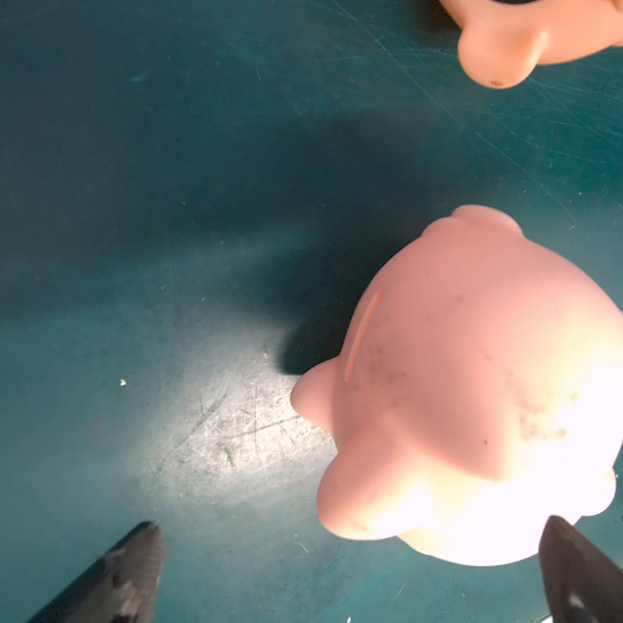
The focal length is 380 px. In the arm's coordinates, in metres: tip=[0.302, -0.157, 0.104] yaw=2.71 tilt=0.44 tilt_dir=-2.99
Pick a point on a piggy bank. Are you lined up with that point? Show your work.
Piggy bank: at (471, 400)
Where the gripper would land: (295, 401)
Gap right in the picture ≈ 0.034 m
Gap up in the picture ≈ 0.021 m
Picture right, in the arm's axes = (cos(yaw), sin(yaw)) = (cos(2.71), sin(2.71)) = (-0.908, 0.418)
Picture up, in the arm's axes = (-sin(yaw), cos(yaw)) = (-0.418, -0.908)
Move = gap right × picture right + gap up × picture up = 0.034 × (-0.908, 0.418) + 0.021 × (-0.418, -0.908) = (-0.040, -0.005) m
Goal = tip + move = (0.302, -0.157) + (-0.040, -0.005) = (0.262, -0.162) m
Length of the move = √((-0.040)² + (-0.005)²) = 0.040 m
Lined up (within 0.02 m)? 0.040 ≥ 0.02, so no
